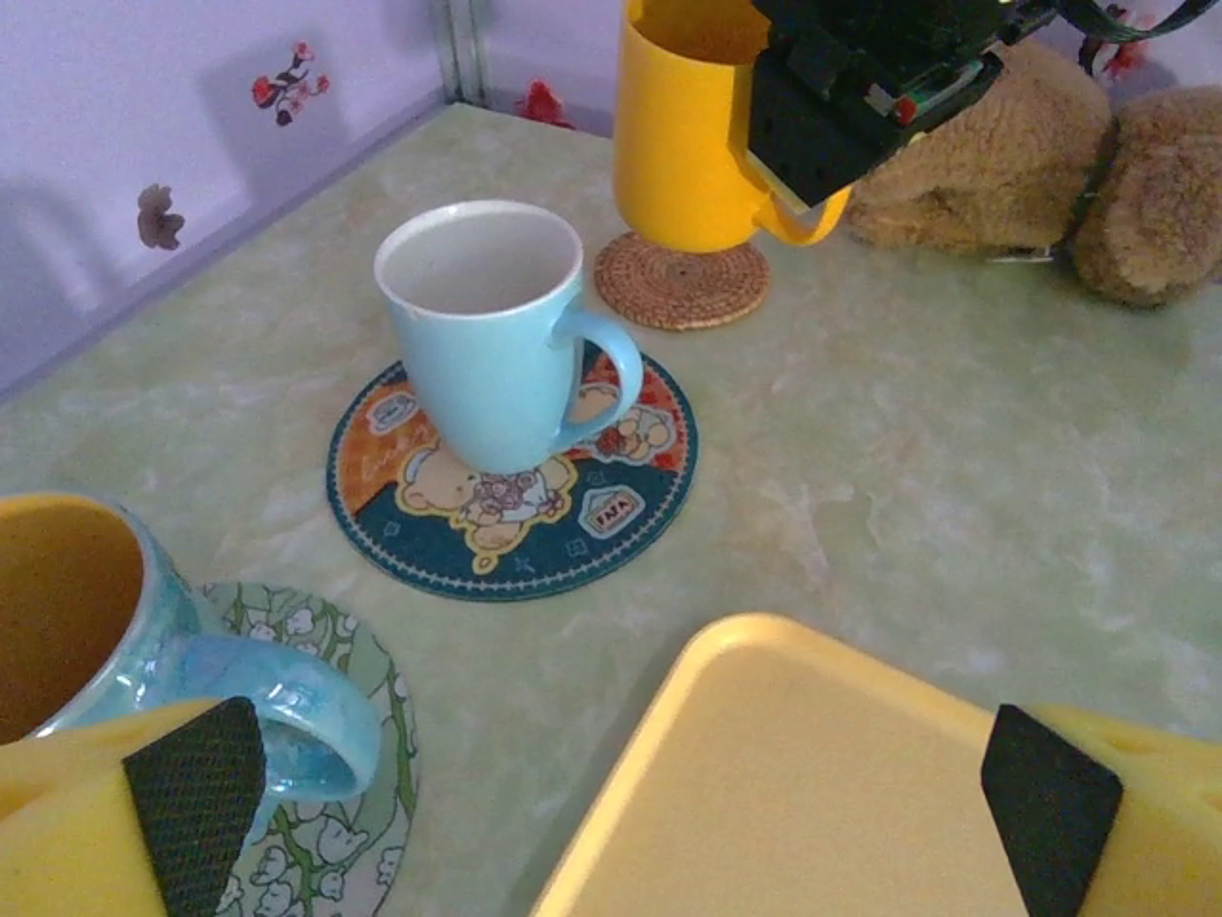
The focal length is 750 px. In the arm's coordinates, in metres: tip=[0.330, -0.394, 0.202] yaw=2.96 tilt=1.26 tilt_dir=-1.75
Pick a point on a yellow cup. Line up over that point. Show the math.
Yellow cup: pixel (692, 125)
Going straight down, the gripper lands: below the image
Offset right in the image ≈ 0.026 m
Offset up in the image ≈ 0.257 m
Image right, in the arm's axes = (cos(yaw), sin(yaw)) = (cos(2.96), sin(2.96)) = (-0.984, 0.181)
Image up, in the arm's axes = (-sin(yaw), cos(yaw)) = (-0.181, -0.984)
Move = offset right × image right + offset up × image up = 0.026 × (-0.984, 0.181) + 0.257 × (-0.181, -0.984) = (-0.072, -0.248) m
New position = tip + move = (0.330, -0.394) + (-0.072, -0.248) = (0.258, -0.642) m
Length of the move = √((-0.072)² + (-0.248)²) = 0.258 m
Lined up before the move (within 0.02 m)? 0.258 ≥ 0.02, so no
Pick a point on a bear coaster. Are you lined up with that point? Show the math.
Bear coaster: pixel (575, 526)
Going straight down, the gripper lands: below the image
Offset right in the image ≈ -0.025 m
Offset up in the image ≈ 0.166 m
Image right, in the arm's axes = (cos(yaw), sin(yaw)) = (cos(2.96), sin(2.96)) = (-0.984, 0.181)
Image up, in the arm's axes = (-sin(yaw), cos(yaw)) = (-0.181, -0.984)
Move = offset right × image right + offset up × image up = -0.025 × (-0.984, 0.181) + 0.166 × (-0.181, -0.984) = (-0.005, -0.168) m
New position = tip + move = (0.330, -0.394) + (-0.005, -0.168) = (0.325, -0.562) m
Length of the move = √((-0.005)² + (-0.168)²) = 0.168 m
Lined up (within 0.02 m)? 0.168 ≥ 0.02, so no
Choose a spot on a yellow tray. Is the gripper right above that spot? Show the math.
Yellow tray: pixel (821, 784)
Going straight down, the gripper lands: below the image
Offset right in the image ≈ 0.067 m
Offset up in the image ≈ 0.053 m
Image right, in the arm's axes = (cos(yaw), sin(yaw)) = (cos(2.96), sin(2.96)) = (-0.984, 0.181)
Image up, in the arm's axes = (-sin(yaw), cos(yaw)) = (-0.181, -0.984)
Move = offset right × image right + offset up × image up = 0.067 × (-0.984, 0.181) + 0.053 × (-0.181, -0.984) = (-0.076, -0.040) m
New position = tip + move = (0.330, -0.394) + (-0.076, -0.040) = (0.254, -0.434) m
Length of the move = √((-0.076)² + (-0.040)²) = 0.086 m
Lined up (within 0.02 m)? 0.086 ≥ 0.02, so no
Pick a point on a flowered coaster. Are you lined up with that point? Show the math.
Flowered coaster: pixel (356, 854)
Going straight down, the gripper lands: below the image
Offset right in the image ≈ -0.093 m
Offset up in the image ≈ 0.029 m
Image right, in the arm's axes = (cos(yaw), sin(yaw)) = (cos(2.96), sin(2.96)) = (-0.984, 0.181)
Image up, in the arm's axes = (-sin(yaw), cos(yaw)) = (-0.181, -0.984)
Move = offset right × image right + offset up × image up = -0.093 × (-0.984, 0.181) + 0.029 × (-0.181, -0.984) = (0.086, -0.045) m
New position = tip + move = (0.330, -0.394) + (0.086, -0.045) = (0.416, -0.439) m
Length of the move = √(0.086² + (-0.045)²) = 0.097 m
Lined up (within 0.02 m)? 0.097 ≥ 0.02, so no
